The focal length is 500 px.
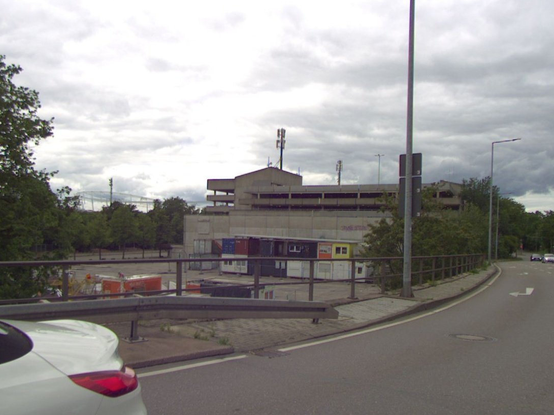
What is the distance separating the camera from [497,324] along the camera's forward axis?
1080 centimetres

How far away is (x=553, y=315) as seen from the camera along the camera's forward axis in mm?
12574

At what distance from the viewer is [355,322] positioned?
32.2 feet

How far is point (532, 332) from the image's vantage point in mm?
9862

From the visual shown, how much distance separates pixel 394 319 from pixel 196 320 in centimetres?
463

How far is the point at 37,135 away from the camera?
17.2 m

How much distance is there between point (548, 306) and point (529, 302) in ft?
3.34

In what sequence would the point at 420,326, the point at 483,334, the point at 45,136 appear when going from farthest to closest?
the point at 45,136, the point at 420,326, the point at 483,334

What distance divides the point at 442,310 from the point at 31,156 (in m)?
13.9

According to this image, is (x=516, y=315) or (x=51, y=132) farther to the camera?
(x=51, y=132)

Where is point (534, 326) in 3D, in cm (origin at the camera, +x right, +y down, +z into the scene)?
(502, 230, 1072)

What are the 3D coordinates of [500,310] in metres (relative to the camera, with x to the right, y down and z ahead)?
(5.46, 2.49, 13.32)

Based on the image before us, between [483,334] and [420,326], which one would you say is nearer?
[483,334]

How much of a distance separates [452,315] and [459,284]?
26.9 feet

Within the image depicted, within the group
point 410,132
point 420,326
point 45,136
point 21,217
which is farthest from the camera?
point 45,136

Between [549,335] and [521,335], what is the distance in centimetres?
55

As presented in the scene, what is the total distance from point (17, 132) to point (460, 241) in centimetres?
2787

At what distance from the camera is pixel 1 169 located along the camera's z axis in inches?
679

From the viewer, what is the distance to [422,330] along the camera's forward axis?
957cm

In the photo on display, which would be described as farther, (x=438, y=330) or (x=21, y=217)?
(x=21, y=217)

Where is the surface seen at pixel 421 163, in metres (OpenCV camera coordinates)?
(3.83, -1.12, 14.51)

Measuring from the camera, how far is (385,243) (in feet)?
108

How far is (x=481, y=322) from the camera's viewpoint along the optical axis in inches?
436
